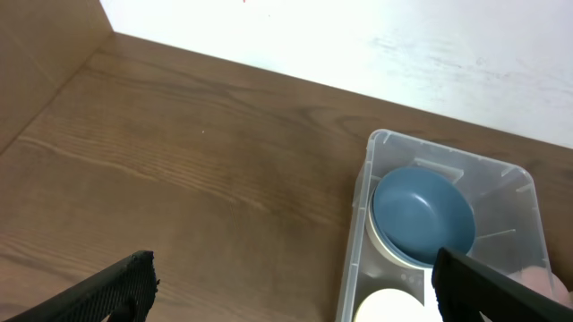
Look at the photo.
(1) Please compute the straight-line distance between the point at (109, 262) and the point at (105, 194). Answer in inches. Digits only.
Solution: 4.9
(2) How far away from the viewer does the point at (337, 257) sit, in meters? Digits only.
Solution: 0.511
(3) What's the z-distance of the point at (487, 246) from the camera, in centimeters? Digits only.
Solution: 51.3
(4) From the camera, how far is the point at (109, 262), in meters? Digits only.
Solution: 0.465
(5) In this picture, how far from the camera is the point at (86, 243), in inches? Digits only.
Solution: 18.7
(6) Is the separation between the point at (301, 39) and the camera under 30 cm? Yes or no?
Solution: no
